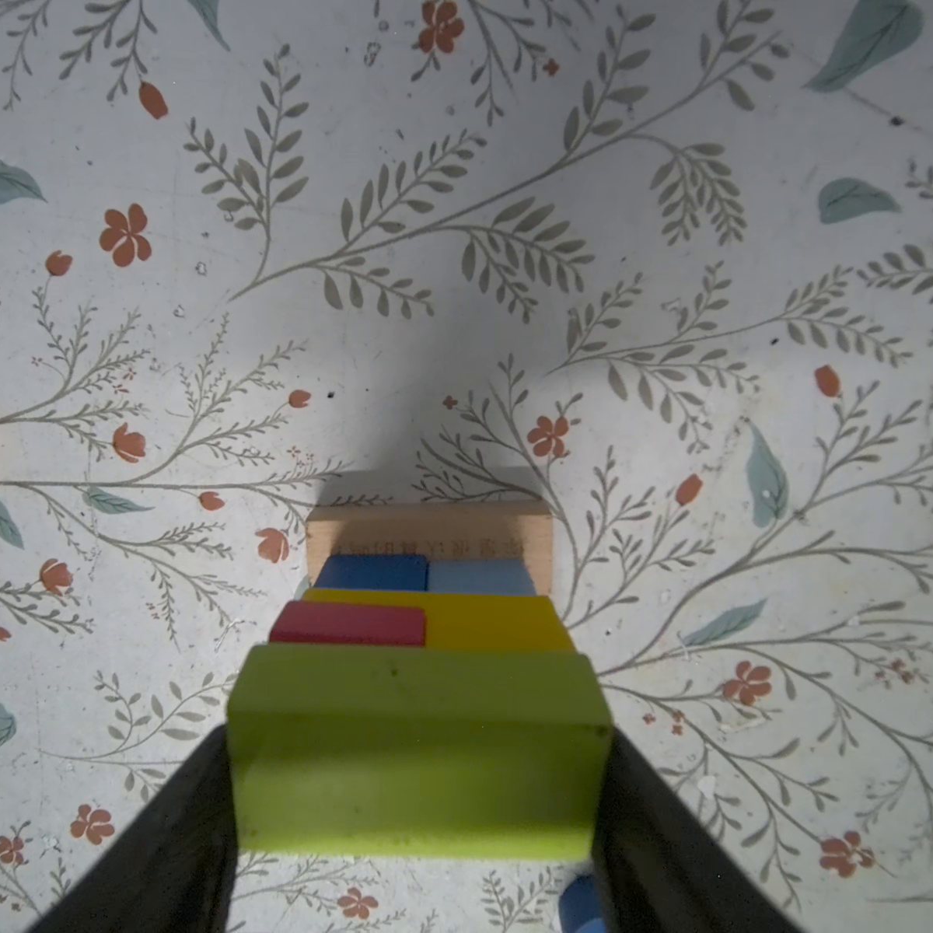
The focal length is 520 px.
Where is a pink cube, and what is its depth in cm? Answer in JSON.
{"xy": [348, 624], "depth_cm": 10.6}
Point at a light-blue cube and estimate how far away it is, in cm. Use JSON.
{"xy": [480, 576], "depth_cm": 14.7}
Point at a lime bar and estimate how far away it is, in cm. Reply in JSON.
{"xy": [418, 743], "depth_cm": 8.1}
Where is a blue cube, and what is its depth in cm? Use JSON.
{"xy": [369, 572], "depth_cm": 14.7}
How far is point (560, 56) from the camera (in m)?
0.147
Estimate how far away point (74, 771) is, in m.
0.195
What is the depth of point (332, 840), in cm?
8.6
